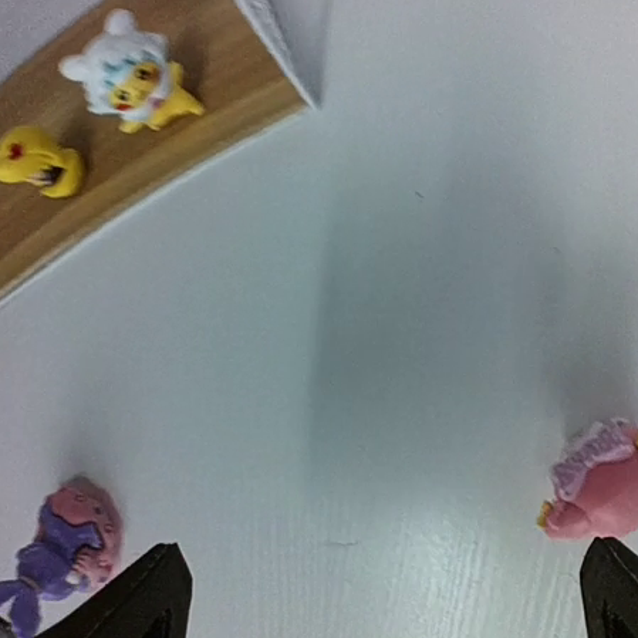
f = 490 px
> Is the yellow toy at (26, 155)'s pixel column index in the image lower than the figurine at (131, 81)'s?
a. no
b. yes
b.
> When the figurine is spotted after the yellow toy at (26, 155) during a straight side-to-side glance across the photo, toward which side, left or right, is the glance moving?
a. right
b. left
a.
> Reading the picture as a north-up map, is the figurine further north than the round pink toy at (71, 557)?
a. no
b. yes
b.
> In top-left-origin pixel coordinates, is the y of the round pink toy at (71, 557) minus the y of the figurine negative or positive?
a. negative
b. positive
b.
